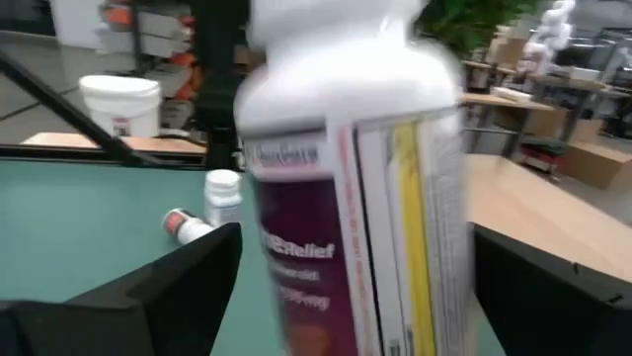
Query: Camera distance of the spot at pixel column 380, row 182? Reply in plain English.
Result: Roughly 67 mm from the viewpoint.
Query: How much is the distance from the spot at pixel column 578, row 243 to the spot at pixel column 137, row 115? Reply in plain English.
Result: About 2243 mm apart.
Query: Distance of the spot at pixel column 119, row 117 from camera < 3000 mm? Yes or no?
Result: yes
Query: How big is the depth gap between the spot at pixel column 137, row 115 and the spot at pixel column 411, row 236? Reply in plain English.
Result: Around 1922 mm, I think.
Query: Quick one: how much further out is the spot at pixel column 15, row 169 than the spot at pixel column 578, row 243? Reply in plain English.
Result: 234 mm behind.
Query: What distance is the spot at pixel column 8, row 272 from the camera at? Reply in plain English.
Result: About 317 mm from the camera.
